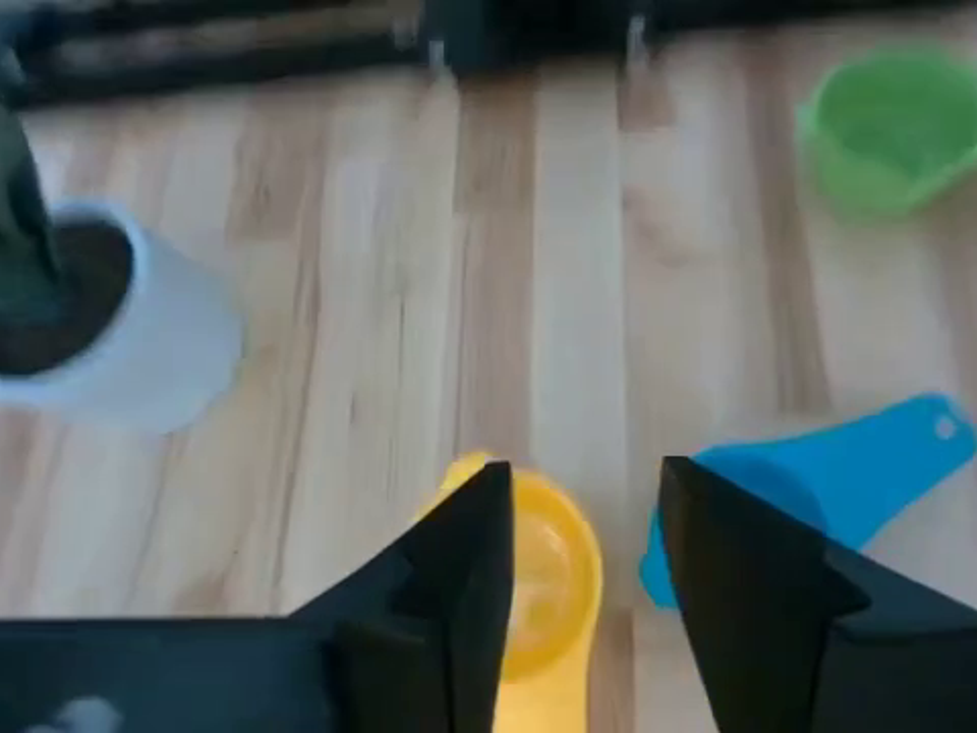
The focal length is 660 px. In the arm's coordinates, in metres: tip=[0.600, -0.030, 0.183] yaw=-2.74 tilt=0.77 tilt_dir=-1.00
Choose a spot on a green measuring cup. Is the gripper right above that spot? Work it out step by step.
Green measuring cup: pixel (912, 113)
Going straight down, the gripper lands at: (619, 588)
Error right in the picture ≈ 0.156 m
Error up in the picture ≈ 0.218 m
Picture right, in the arm's axes = (cos(yaw), sin(yaw)) = (cos(-2.74), sin(-2.74)) = (-0.920, -0.391)
Picture up, in the arm's axes = (-sin(yaw), cos(yaw)) = (0.391, -0.920)
Move = error right · picture right + error up · picture up = 0.156 · (-0.920, -0.391) + 0.218 · (0.391, -0.920) = (-0.058, -0.262) m
Target = tip + move = (0.600, -0.030) + (-0.058, -0.262) = (0.542, -0.292) m
Distance to move = √((-0.058)² + (-0.262)²) = 0.268 m
Lined up (within 0.02 m)? 0.268 ≥ 0.02, so no
